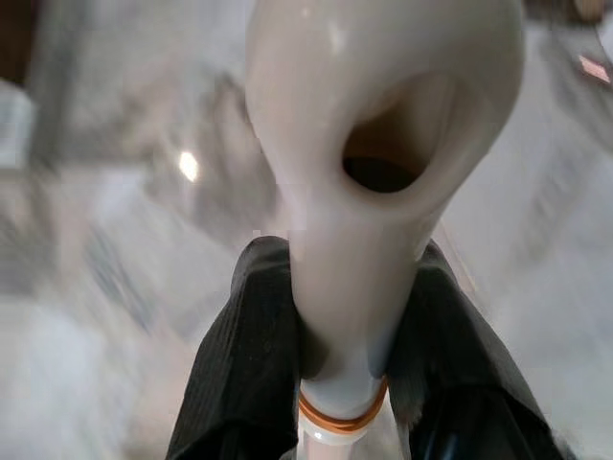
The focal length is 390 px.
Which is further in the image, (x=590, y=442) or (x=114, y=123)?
(x=114, y=123)

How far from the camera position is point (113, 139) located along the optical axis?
0.895m

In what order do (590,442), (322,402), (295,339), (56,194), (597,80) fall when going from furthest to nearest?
1. (56,194)
2. (597,80)
3. (590,442)
4. (322,402)
5. (295,339)

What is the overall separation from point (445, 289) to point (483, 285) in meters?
0.644

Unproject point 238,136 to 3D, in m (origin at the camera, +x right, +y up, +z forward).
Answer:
(-0.153, 0.192, 0.819)

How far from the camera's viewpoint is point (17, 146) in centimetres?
84.5

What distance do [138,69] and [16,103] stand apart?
26.0 centimetres

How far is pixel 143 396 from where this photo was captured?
79.7cm

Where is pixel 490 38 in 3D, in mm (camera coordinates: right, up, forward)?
(31, 32, 67)

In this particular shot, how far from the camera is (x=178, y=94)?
2.839 feet

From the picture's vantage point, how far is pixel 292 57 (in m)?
0.071

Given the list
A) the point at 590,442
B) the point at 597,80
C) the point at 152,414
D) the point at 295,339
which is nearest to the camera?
the point at 295,339

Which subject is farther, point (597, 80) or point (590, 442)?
point (597, 80)

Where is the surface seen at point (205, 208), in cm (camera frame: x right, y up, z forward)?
(-22.0, 4.1, 81.4)

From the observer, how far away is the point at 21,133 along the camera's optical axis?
84.6cm

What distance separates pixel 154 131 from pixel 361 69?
2.942 ft

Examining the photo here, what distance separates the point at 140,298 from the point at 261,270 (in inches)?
33.27

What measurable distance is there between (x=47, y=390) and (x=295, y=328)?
1038mm

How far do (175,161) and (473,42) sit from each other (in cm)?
85.0

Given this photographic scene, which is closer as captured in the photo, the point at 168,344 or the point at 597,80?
the point at 597,80

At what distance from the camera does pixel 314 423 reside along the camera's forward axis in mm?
91

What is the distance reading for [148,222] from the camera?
33.12 inches

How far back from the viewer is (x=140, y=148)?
2.860ft
